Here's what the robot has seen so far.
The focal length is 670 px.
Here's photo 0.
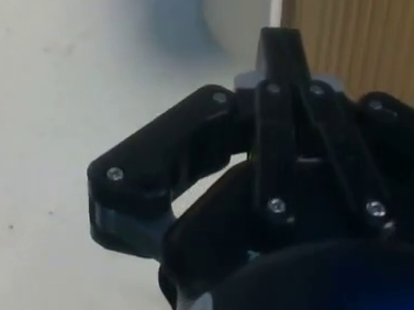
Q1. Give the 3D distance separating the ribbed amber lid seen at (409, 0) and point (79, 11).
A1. ~24.3 cm

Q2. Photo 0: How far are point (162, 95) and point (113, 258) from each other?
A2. ~18.0 cm

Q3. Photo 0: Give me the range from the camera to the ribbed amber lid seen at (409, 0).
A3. ~37.8 cm

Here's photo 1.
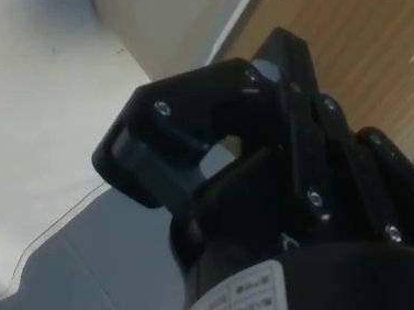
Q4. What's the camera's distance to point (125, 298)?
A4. ~145.5 cm

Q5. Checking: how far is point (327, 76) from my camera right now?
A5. ~42.5 cm

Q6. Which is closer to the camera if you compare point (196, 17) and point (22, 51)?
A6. Point (196, 17)

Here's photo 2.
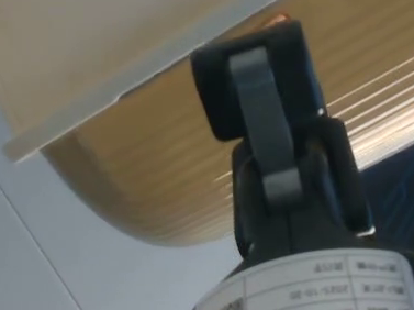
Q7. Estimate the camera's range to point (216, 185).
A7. ~39.7 cm

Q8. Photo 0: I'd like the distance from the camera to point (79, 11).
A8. ~50.1 cm

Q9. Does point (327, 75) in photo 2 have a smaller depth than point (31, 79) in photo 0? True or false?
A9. True

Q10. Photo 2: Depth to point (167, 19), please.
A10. ~33.7 cm

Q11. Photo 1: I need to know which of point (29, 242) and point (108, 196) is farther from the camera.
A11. Point (108, 196)

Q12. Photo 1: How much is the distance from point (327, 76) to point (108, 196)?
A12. ~113.7 cm

